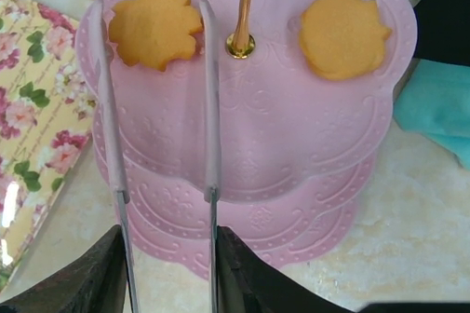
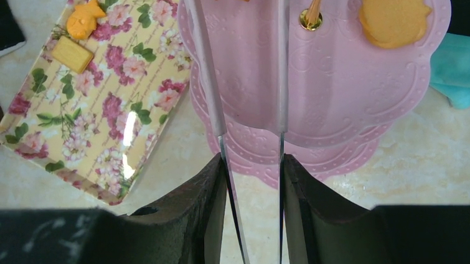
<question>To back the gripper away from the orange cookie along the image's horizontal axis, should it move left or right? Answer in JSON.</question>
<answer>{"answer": "left"}</answer>
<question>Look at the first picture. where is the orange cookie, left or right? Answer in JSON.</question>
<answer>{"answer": "left"}</answer>
